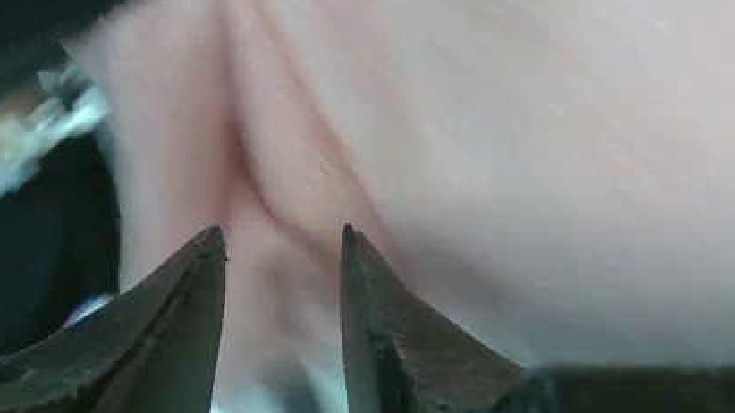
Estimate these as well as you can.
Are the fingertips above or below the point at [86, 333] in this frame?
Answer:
above
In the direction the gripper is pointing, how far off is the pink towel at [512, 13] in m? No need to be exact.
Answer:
0.01 m
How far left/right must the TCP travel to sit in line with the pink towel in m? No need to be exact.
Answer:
right 0.04 m
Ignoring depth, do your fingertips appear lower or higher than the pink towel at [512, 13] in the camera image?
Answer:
lower
